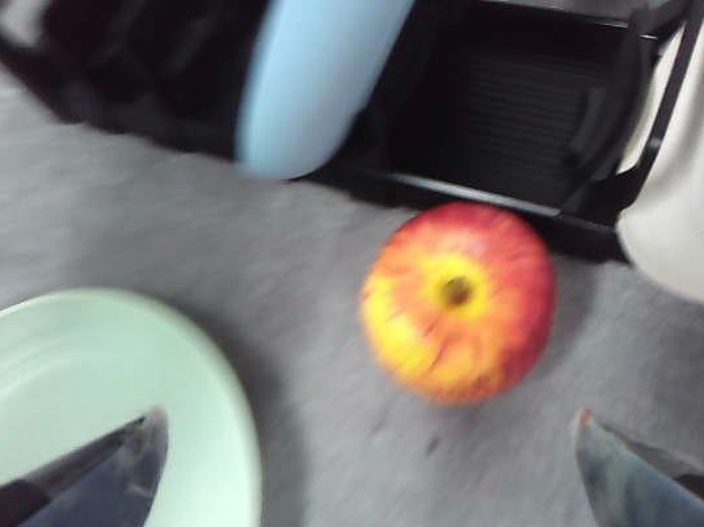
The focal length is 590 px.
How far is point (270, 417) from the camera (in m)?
0.26
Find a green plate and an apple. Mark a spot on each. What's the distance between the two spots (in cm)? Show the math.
Green plate: at (66, 366), depth ≈ 29.4 cm
Apple: at (456, 304), depth ≈ 19.9 cm
Difference across the image ≈ 18.3 cm
Depth difference = 29.4 - 19.9 = 9.5 cm
Distance = √(difference across the image² + depth difference²) = √(18.3² + 9.5²) = 20.6 cm
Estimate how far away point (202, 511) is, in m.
0.25
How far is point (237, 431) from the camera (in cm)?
24.7
